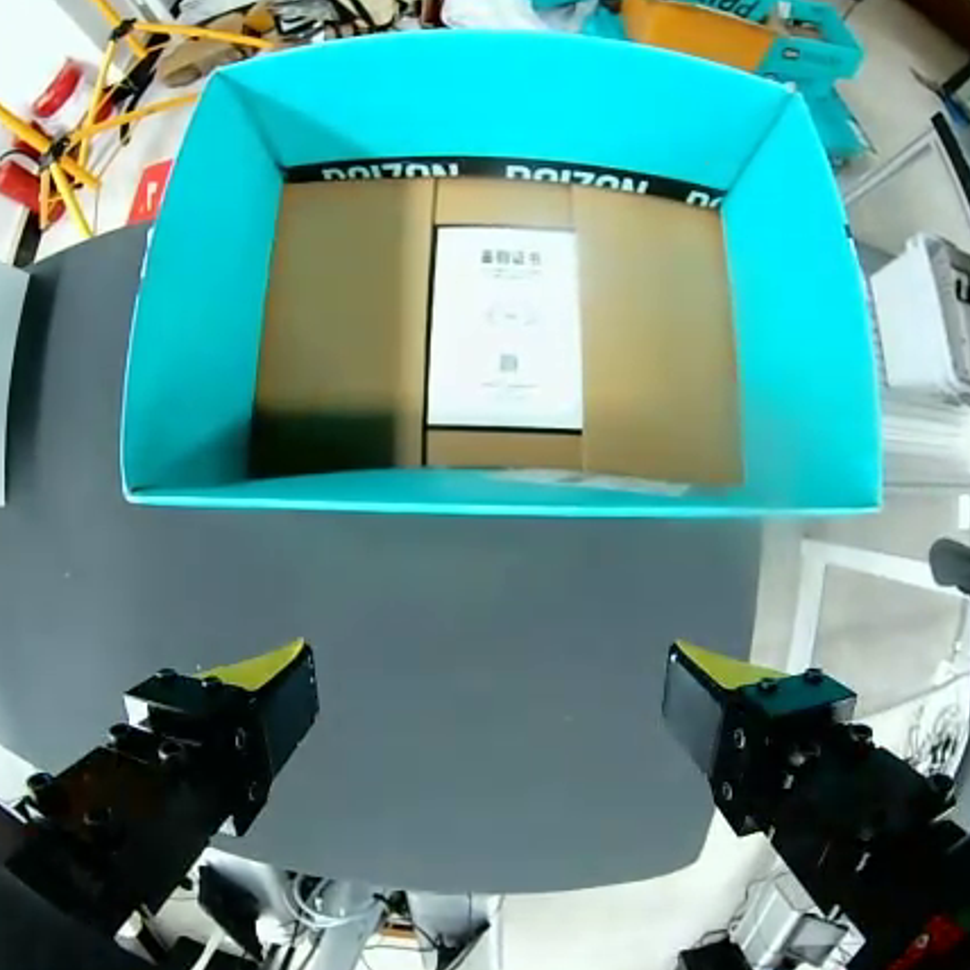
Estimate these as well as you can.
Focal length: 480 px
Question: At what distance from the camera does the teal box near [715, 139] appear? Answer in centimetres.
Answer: 26.0

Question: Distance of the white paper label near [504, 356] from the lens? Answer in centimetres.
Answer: 34.8

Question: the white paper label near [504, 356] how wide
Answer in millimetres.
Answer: 112

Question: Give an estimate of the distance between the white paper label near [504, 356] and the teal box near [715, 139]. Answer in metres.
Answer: 0.244

